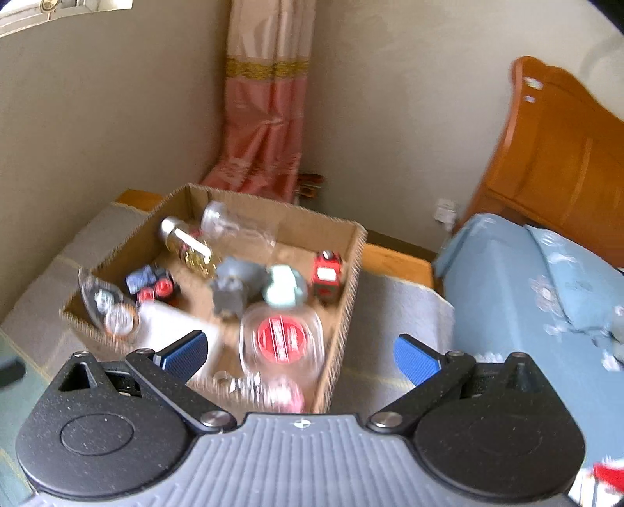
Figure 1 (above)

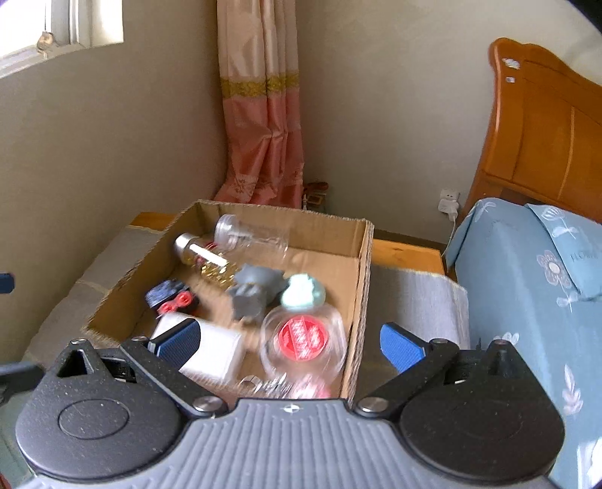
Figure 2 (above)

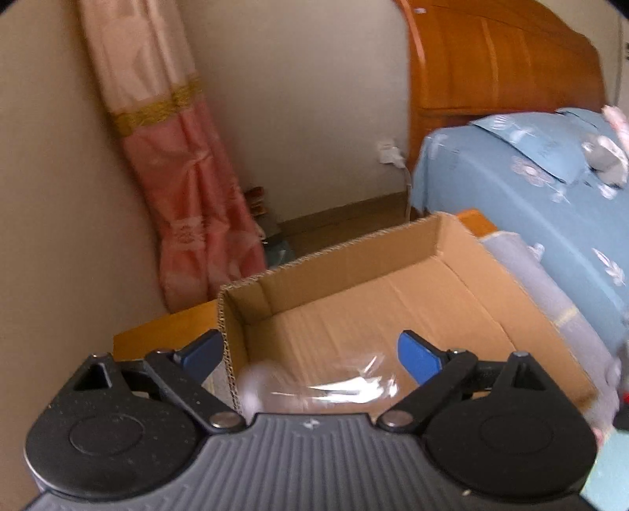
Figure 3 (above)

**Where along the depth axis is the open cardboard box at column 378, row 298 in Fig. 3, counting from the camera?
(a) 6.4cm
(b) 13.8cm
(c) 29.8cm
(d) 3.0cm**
(c) 29.8cm

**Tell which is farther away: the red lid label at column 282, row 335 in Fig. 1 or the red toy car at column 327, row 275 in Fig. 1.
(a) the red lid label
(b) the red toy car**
(b) the red toy car

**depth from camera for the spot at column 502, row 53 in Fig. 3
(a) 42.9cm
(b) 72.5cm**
(b) 72.5cm

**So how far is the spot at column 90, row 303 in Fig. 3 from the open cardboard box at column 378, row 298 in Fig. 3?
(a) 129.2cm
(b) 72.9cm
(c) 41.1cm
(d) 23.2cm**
(c) 41.1cm

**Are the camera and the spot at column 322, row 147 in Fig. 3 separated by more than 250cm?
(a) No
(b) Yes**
(a) No

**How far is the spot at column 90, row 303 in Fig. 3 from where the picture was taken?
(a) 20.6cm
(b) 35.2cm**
(b) 35.2cm

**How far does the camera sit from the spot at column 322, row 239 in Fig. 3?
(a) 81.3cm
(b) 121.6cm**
(b) 121.6cm

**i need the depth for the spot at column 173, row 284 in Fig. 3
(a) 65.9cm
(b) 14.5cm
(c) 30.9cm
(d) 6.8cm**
(a) 65.9cm

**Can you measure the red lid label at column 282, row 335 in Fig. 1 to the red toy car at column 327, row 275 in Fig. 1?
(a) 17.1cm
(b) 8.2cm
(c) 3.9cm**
(b) 8.2cm

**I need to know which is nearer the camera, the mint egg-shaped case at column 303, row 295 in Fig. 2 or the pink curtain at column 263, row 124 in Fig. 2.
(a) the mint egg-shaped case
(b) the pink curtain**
(a) the mint egg-shaped case

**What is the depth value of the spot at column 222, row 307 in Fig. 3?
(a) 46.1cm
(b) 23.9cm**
(b) 23.9cm

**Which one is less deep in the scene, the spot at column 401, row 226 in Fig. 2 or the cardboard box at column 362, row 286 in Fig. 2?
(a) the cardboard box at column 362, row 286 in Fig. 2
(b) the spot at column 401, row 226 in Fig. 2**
(a) the cardboard box at column 362, row 286 in Fig. 2

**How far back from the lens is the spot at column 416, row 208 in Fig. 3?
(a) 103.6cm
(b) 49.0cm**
(a) 103.6cm

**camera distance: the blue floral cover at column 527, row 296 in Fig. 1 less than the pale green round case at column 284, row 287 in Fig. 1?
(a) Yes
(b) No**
(b) No

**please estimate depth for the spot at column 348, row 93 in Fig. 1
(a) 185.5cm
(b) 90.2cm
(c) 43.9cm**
(b) 90.2cm

